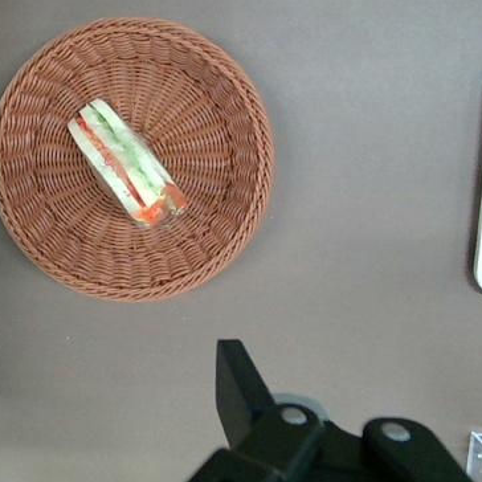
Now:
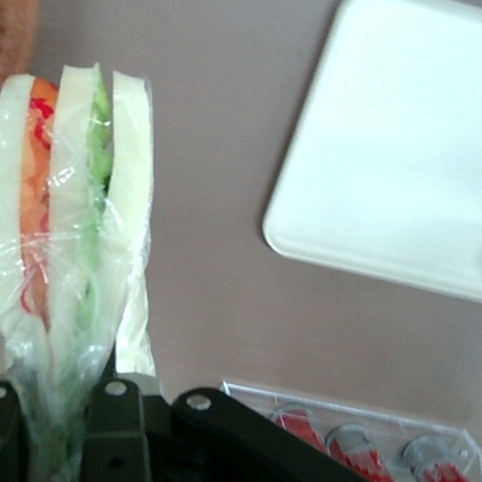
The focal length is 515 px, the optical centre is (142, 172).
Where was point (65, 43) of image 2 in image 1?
[281, 164]
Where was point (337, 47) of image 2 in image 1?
out of view
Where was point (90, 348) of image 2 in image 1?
moved
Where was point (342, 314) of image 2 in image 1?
out of view
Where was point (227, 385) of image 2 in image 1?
[479, 437]
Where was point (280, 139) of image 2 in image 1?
[470, 200]
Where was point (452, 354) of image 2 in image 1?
out of view
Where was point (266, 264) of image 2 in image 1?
out of view
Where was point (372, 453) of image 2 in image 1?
out of view
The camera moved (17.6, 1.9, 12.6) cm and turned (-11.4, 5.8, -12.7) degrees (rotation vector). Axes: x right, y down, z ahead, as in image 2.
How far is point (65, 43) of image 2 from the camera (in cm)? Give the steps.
In image 1: (281, 164)
Lens distortion: small
Without the rotation = (281, 164) rotated by (11.4, -5.8, 12.7) degrees = (238, 87)
Disparity in x = 238 − 65 = 173 px
Pixels from centre = 238 − 142 = 96 px
Depth = (focal length × move right − pixels from centre × move ahead) / disparity = (515 × 17.6 − 96 × 12.6) / 173 = (9064 − 1209.6) / 173 = 7854.4 / 173 = 45.4 cm
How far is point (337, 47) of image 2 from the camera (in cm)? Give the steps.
In image 1: out of view, so can't triangulate
Depth by eye ≈ 45.5 cm
